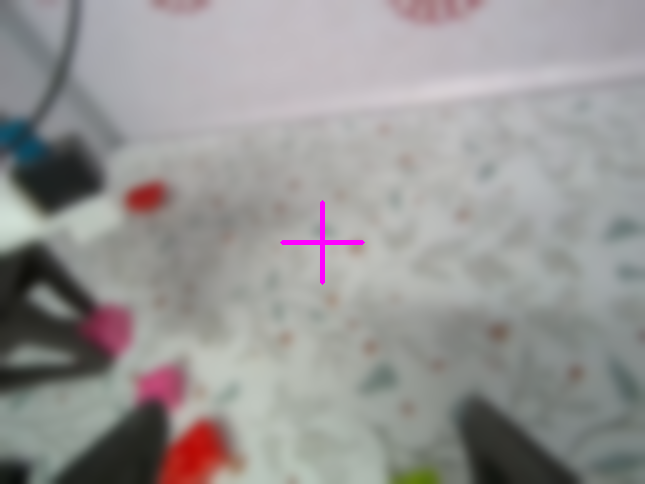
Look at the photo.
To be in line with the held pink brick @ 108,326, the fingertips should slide 14.7 centimeters to the left.
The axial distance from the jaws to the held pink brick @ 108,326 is 10.7 centimeters.
